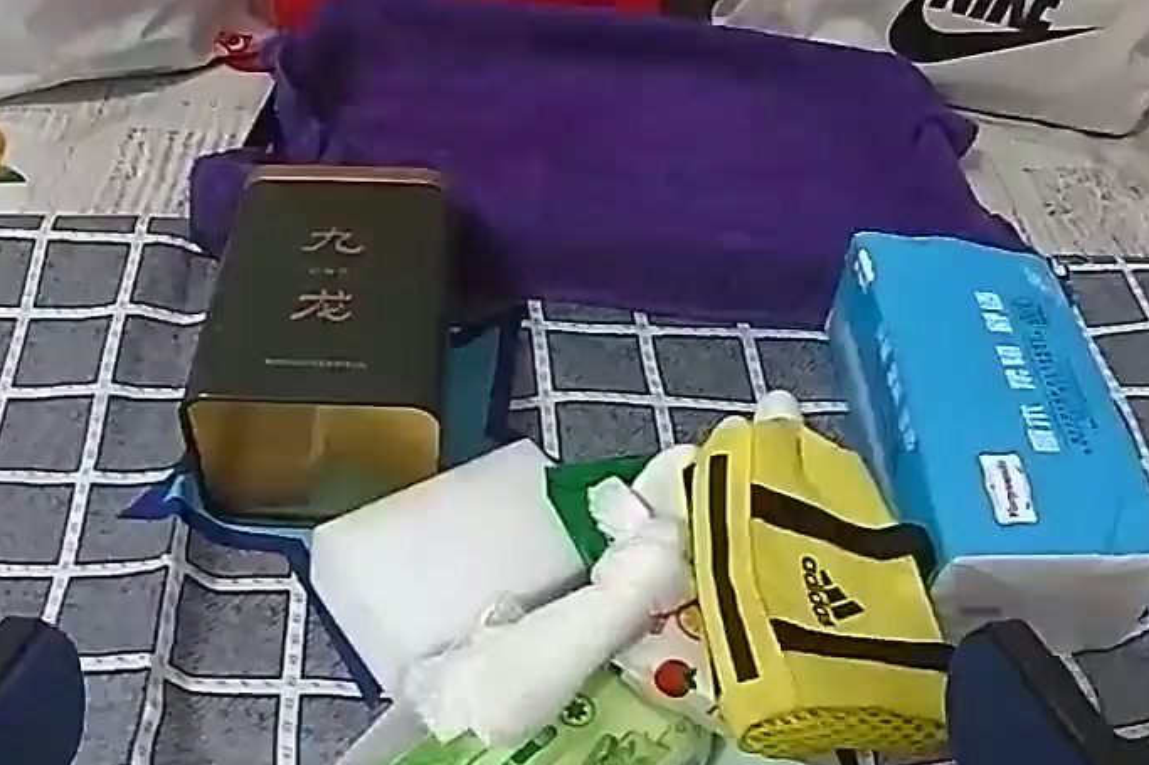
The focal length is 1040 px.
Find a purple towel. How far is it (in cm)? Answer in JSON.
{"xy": [604, 150], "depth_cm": 50.5}
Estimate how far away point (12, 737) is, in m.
0.088
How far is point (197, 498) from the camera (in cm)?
33.5
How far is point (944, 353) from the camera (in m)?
0.335
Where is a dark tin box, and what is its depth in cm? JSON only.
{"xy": [327, 343], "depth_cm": 31.2}
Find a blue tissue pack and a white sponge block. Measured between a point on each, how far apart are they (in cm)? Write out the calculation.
Blue tissue pack: pixel (1000, 419), depth ≈ 31.1 cm
White sponge block: pixel (453, 562), depth ≈ 29.0 cm
Gap across the image ≈ 17.9 cm
Depth gap = 31.1 − 29.0 = 2.1 cm
Distance = √(gap across the image² + depth gap²) = √(17.9² + 2.1²) = 18.0 cm
